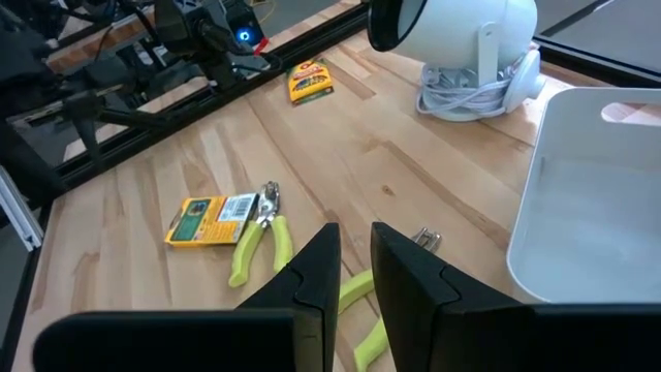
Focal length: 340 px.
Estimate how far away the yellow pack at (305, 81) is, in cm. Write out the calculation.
Physical size ≈ 7.2 cm
Edges: (289, 87), (329, 73)
Size in the image = √((329 − 289)² + (87 − 73)²) = 42 px
Distance from the camera = focal length × physical size ÷ size in the image = 340 × 7.2 ÷ 42 = 58.3 cm
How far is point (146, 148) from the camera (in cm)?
60.1
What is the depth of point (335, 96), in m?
0.532
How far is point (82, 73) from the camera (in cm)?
34.0
